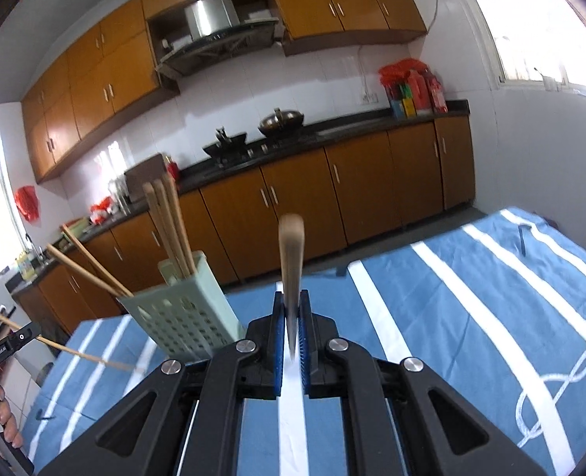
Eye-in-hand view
If I'm looking through this camera, how far away is the point at (x=321, y=208)?
(1) 260cm
(2) 146cm

2

Less than 80cm from the camera: is that where the point at (x=483, y=200) is?
(1) No
(2) Yes

1

How far does the camera sit from the point at (x=374, y=152)?
(1) 66cm
(2) 273cm
(3) 134cm
(4) 32cm

3

What is the distance between the camera and the point at (x=206, y=224)?
(1) 272cm
(2) 524cm
(3) 142cm

3

Give the depth of the point at (x=208, y=185) relative to the camera.
(1) 78cm
(2) 224cm
(3) 132cm

3

Under 60cm from the camera, the point at (x=355, y=51)?
(1) No
(2) Yes

1

Distance of the point at (x=422, y=64) from the lens?
(1) 139cm
(2) 237cm
(3) 81cm

1

Tell me the distance between the point at (x=208, y=185) and the point at (x=321, y=208).
(1) 69cm
(2) 32cm

1

